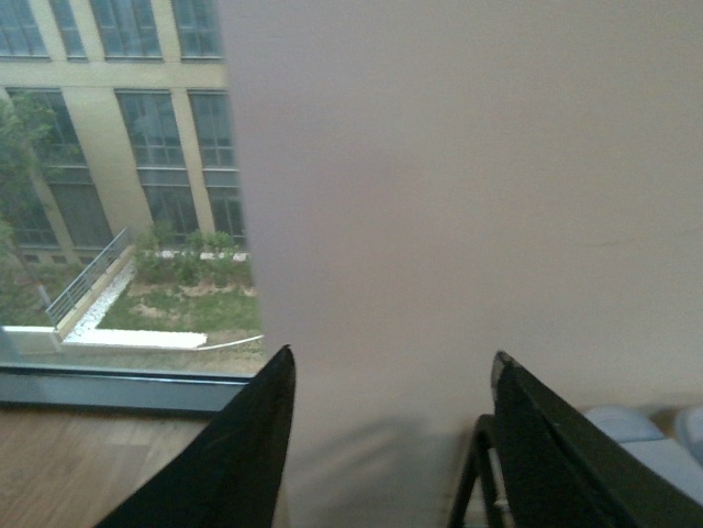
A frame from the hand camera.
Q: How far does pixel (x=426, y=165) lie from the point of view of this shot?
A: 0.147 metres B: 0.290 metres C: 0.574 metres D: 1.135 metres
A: B: 0.290 metres
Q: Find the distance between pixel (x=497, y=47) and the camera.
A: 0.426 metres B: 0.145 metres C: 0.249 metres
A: C: 0.249 metres
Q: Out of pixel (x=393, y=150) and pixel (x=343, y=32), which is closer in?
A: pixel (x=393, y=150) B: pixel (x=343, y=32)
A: B: pixel (x=343, y=32)
